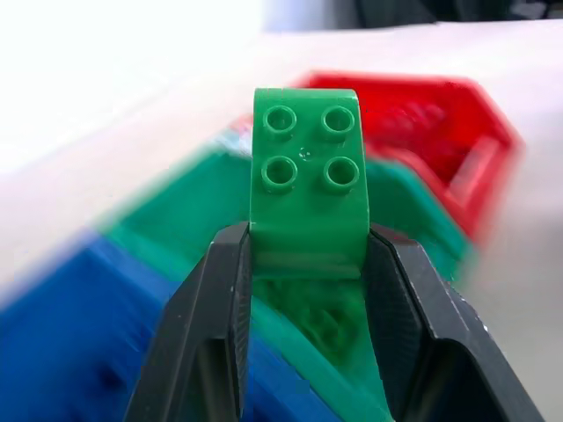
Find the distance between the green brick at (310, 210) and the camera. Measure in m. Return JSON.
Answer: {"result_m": 0.090}
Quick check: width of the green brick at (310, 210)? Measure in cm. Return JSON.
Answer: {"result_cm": 3.0}
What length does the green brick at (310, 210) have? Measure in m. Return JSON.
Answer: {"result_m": 0.054}
